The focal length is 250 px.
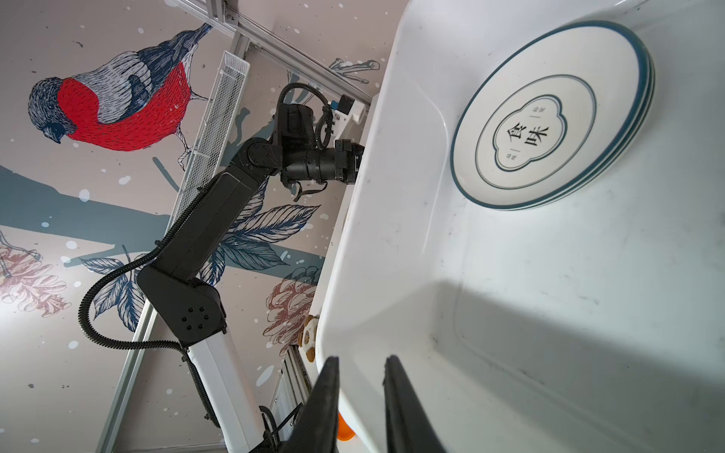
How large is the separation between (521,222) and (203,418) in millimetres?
885

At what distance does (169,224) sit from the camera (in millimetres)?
611

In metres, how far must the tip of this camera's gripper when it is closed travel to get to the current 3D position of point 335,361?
0.011

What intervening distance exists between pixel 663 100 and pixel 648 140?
0.102ft

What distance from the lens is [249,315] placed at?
716mm

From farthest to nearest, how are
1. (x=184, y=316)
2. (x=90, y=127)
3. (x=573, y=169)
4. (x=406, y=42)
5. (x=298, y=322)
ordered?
(x=298, y=322)
(x=90, y=127)
(x=184, y=316)
(x=406, y=42)
(x=573, y=169)

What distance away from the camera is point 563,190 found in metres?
0.213

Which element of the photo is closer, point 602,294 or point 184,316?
point 602,294

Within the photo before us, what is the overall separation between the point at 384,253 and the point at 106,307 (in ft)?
2.248

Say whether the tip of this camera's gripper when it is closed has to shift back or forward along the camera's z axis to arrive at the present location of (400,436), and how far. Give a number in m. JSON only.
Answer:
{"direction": "back", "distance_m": 0.032}

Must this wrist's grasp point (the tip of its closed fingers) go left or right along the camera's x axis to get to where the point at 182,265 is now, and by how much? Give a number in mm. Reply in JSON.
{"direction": "left", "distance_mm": 259}

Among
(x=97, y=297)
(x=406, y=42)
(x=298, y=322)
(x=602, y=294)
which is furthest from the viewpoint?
(x=298, y=322)

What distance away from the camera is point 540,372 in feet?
0.698

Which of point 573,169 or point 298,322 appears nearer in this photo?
point 573,169

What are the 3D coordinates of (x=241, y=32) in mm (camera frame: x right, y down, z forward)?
(-284, -422, 605)

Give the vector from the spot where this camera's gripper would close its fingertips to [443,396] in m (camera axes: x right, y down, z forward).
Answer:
(0.080, 0.107, 0.151)

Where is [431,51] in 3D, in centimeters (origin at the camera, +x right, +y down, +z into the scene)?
(8.9, -20.3, 32.2)

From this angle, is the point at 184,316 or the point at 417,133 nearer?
the point at 417,133

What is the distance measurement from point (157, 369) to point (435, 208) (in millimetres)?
762

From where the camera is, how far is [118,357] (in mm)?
599

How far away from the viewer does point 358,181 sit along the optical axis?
0.975 ft

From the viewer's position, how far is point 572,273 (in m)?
0.214

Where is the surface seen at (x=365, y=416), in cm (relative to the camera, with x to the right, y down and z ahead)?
(0.3, 13.6, 19.1)

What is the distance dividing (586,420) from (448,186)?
0.245 meters

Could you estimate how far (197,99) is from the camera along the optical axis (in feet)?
2.008

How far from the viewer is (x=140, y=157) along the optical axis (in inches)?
22.81

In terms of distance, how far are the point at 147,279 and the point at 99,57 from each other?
50.8cm
